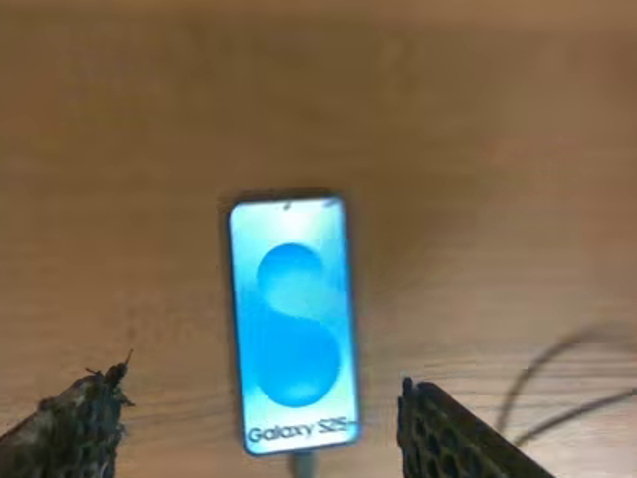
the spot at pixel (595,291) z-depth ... 40 centimetres
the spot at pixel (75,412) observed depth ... 8 centimetres
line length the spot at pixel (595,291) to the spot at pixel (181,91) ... 32 centimetres
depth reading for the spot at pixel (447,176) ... 37 centimetres
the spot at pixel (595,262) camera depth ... 40 centimetres
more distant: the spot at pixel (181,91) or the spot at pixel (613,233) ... the spot at pixel (613,233)
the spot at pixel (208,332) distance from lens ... 33 centimetres
